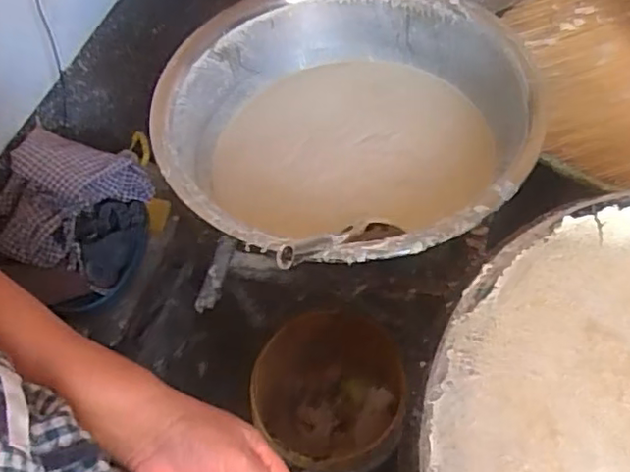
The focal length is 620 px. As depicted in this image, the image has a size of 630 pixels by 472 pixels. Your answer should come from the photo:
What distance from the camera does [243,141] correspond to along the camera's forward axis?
1012mm

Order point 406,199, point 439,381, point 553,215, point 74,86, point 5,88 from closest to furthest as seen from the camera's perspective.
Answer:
point 439,381 → point 553,215 → point 406,199 → point 5,88 → point 74,86

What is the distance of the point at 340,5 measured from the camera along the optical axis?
3.417 ft

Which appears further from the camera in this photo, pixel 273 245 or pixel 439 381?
pixel 273 245

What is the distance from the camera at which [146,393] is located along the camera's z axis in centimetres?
41.9

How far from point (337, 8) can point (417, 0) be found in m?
0.141

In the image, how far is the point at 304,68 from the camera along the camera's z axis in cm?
110.7

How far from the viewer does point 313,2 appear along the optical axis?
103.6cm

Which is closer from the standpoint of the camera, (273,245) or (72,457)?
(72,457)

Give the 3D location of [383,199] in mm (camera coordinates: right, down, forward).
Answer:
(104, -56, 921)

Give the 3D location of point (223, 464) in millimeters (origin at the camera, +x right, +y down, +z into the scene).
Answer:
(-59, 149, 421)

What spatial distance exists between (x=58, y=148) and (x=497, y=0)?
33.25 inches

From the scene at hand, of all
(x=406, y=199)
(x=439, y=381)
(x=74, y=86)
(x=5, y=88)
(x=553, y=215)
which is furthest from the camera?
(x=74, y=86)

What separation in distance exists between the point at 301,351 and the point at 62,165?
21.82 inches

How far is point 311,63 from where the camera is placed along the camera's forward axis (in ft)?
3.621

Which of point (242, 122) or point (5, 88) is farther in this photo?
point (5, 88)

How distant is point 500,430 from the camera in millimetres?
550

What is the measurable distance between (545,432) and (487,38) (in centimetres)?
63.6

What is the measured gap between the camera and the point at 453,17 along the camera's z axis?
990mm

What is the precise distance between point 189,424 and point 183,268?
3.325 ft

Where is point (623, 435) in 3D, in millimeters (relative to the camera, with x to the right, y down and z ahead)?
(267, 171, 528)

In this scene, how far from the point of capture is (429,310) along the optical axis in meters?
0.910

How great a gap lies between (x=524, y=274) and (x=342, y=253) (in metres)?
0.209
